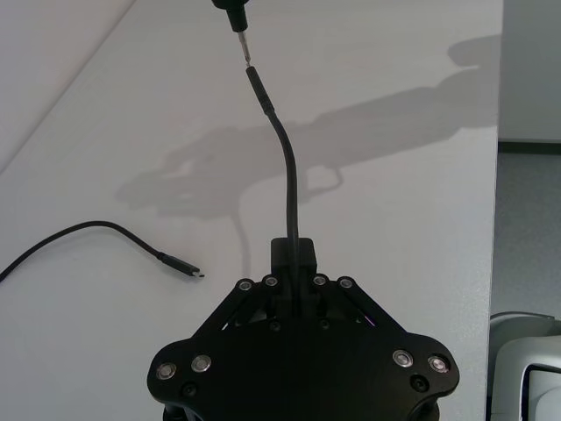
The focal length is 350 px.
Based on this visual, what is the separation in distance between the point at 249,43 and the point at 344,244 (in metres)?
0.324

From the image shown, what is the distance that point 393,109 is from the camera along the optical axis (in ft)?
1.136

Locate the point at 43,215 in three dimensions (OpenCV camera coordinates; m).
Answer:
(-0.219, 0.003, 0.316)

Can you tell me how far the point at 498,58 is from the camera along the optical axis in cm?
37.2

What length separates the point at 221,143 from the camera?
1.119ft

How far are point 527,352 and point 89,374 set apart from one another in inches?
28.68

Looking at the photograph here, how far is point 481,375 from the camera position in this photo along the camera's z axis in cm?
20.3

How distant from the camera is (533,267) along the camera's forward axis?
1.039 meters

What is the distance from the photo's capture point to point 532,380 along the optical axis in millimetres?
597

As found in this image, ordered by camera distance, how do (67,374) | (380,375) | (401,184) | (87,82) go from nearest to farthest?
(380,375)
(67,374)
(401,184)
(87,82)

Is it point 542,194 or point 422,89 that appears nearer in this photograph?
point 422,89

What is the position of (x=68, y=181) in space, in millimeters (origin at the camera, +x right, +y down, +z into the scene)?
(-205, -29, 333)

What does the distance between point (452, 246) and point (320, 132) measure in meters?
0.159

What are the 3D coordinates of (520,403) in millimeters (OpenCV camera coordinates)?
(412, 328, 586)

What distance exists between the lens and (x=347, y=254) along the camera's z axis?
0.842 feet

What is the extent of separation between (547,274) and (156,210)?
1177mm

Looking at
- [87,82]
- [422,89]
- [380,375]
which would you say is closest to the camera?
[380,375]

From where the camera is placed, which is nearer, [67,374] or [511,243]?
[67,374]

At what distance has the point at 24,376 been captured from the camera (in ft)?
0.783

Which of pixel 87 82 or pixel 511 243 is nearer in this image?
pixel 87 82

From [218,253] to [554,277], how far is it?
1153 mm

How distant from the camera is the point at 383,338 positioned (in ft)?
0.353

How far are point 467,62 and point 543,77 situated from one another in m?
0.881
